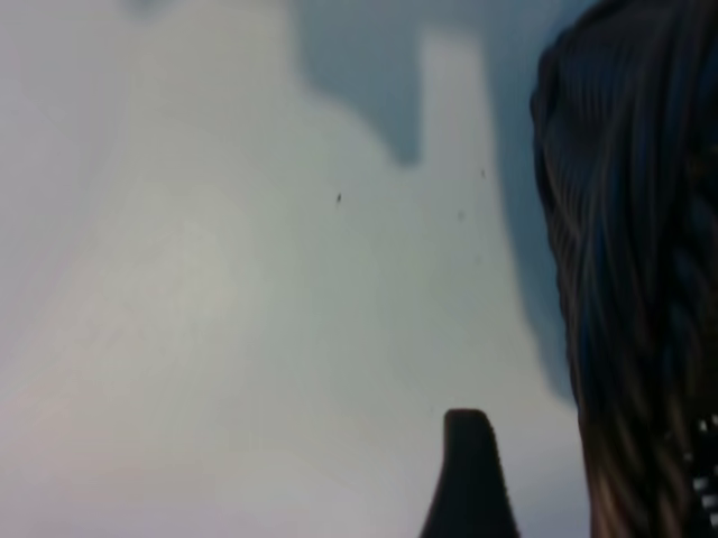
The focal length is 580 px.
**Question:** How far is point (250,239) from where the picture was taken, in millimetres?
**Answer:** Depth: 163 mm.

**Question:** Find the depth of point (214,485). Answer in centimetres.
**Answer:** It's 19.7 cm away.

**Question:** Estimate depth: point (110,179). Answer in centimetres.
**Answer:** I'd estimate 15.4 cm.

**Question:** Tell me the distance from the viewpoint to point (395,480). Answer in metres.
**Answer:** I'd say 0.206 m.

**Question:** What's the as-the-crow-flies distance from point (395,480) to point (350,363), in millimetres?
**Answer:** 54 mm

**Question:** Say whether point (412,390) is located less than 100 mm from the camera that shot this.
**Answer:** No.

